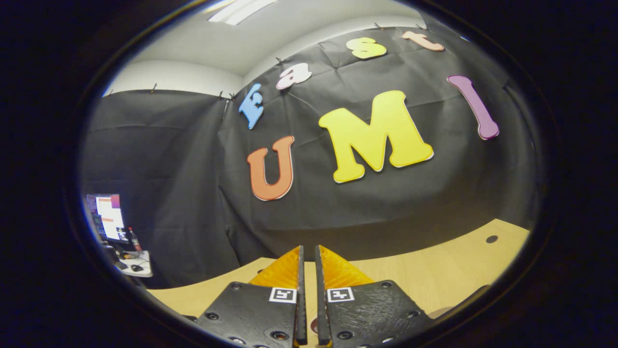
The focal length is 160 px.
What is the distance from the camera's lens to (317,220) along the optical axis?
0.567 meters

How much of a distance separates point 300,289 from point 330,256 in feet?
0.168

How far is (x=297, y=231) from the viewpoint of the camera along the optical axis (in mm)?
609

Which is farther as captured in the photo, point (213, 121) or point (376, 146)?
point (213, 121)

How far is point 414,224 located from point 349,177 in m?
0.293

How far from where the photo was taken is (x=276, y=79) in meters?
0.786

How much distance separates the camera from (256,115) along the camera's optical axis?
2.768 ft

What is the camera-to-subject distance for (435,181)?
1.174 feet

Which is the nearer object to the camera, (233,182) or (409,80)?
(409,80)

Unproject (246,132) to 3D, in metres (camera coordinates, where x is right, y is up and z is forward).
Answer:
(-0.399, 0.324, 0.872)

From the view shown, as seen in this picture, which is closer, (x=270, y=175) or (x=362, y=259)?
(x=362, y=259)

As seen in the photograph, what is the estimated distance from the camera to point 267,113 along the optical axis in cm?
78.6

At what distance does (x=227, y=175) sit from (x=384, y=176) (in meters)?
0.877

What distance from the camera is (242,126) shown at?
2.979ft

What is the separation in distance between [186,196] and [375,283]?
1.014 metres

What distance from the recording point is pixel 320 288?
70 mm

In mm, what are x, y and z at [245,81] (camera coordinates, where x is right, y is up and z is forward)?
(-979, 1663, 1744)

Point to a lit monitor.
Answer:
(108, 217)
